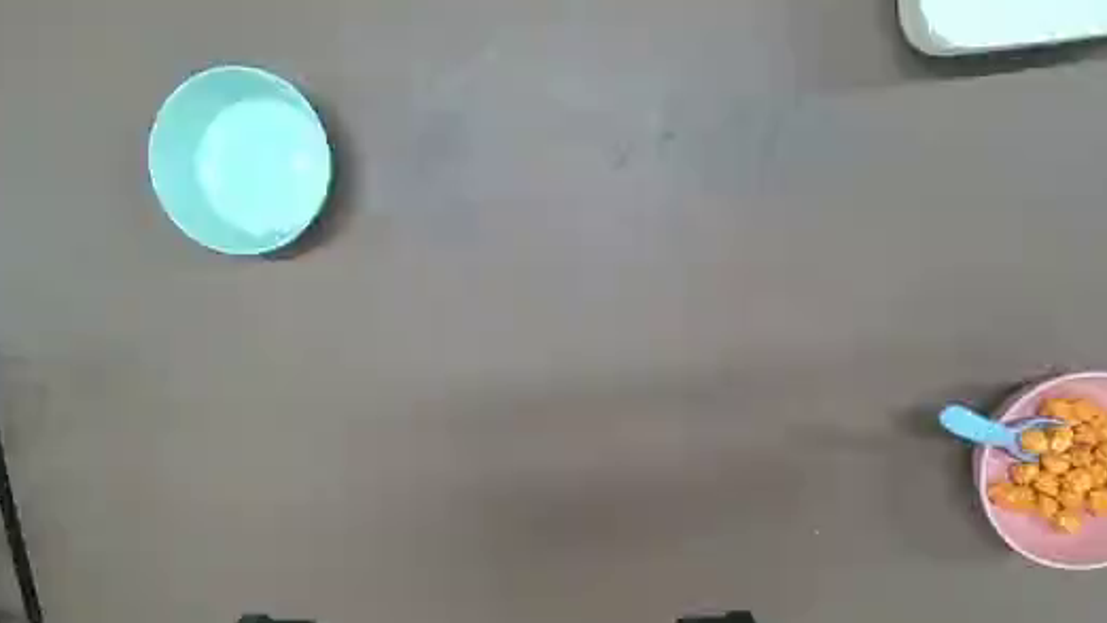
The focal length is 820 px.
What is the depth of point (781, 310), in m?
0.578
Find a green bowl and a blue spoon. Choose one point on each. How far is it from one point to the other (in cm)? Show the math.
Green bowl: pixel (238, 151), depth ≈ 56.8 cm
Blue spoon: pixel (959, 418), depth ≈ 50.6 cm
Difference in the image plane ≈ 50.5 cm
Depth difference = 56.8 - 50.6 = 6.2 cm
Distance = √(difference in the image plane² + depth difference²) = √(50.5² + 6.2²) = 50.9 cm
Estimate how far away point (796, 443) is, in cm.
59.3
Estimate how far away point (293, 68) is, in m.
0.561
